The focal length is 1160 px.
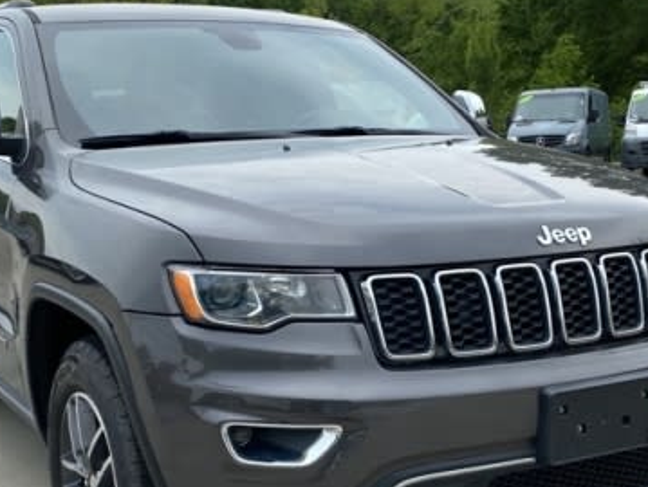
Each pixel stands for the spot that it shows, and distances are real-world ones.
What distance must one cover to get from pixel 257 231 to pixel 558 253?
73cm

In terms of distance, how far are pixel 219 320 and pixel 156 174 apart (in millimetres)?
671

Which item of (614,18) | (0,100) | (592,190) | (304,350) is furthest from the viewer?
(614,18)

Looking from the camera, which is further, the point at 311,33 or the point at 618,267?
the point at 311,33

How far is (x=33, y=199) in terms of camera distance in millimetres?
3436

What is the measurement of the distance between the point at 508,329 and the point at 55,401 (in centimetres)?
130

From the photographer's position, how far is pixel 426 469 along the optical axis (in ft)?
8.30

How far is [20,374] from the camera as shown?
3602mm

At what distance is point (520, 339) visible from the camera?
2.69 meters

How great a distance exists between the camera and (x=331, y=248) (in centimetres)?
260

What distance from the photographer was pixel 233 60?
4.07 meters

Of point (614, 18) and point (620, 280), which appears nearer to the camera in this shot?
point (620, 280)

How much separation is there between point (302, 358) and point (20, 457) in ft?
8.41

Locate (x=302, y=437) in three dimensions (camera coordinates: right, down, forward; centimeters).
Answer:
(-5, 42, 252)

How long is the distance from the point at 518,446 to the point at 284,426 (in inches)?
21.4

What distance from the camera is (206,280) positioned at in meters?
2.61

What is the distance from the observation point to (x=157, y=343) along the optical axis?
2.64 metres

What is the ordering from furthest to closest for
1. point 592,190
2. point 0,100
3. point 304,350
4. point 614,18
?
point 614,18 > point 0,100 > point 592,190 > point 304,350

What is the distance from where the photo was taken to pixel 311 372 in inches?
99.2

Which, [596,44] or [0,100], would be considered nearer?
[0,100]

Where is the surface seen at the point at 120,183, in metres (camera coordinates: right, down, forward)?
(-0.53, -0.16, 3.10)

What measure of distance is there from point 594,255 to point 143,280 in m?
1.10

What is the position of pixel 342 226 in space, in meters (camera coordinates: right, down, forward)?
(0.04, -0.04, 2.66)
